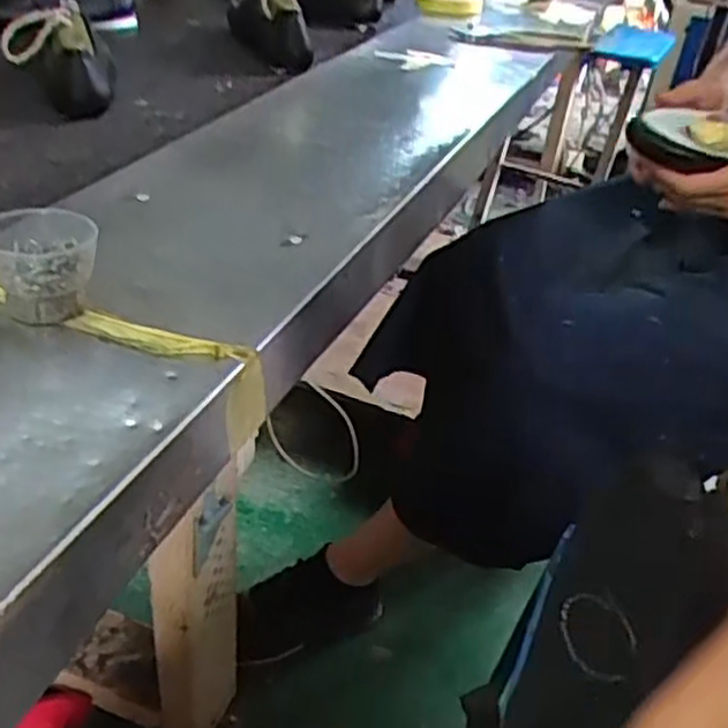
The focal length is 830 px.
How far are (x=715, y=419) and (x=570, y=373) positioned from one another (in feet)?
0.58

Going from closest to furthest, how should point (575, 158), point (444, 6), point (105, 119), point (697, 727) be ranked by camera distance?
1. point (697, 727)
2. point (105, 119)
3. point (444, 6)
4. point (575, 158)

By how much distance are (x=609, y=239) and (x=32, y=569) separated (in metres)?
0.77

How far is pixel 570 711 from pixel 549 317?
1.511ft

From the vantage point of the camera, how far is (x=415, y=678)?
109.1 cm

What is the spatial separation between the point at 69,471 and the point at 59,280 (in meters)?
0.14

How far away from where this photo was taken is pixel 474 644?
44.57 inches

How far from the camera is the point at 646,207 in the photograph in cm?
93.9

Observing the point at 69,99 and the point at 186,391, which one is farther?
the point at 69,99

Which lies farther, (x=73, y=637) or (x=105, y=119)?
(x=105, y=119)

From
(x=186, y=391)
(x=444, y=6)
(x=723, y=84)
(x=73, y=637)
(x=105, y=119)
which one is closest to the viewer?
(x=73, y=637)

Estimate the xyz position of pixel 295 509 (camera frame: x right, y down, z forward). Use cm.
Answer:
(-11.2, 23.9, 135.0)

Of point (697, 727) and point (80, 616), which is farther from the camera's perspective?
point (80, 616)

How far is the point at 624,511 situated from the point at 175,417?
0.38 metres

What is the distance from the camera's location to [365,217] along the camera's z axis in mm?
688

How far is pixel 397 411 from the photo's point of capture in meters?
1.42

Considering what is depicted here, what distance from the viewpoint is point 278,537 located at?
1.29 m

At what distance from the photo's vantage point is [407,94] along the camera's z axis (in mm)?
972

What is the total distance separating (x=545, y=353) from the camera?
0.86 meters

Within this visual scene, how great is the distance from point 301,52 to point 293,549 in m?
0.72

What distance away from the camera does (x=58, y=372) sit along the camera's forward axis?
44.8 cm

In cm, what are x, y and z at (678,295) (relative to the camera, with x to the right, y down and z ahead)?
(33.3, -7.2, 87.1)

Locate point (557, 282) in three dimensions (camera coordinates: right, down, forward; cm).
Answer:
(21.4, -9.0, 91.2)
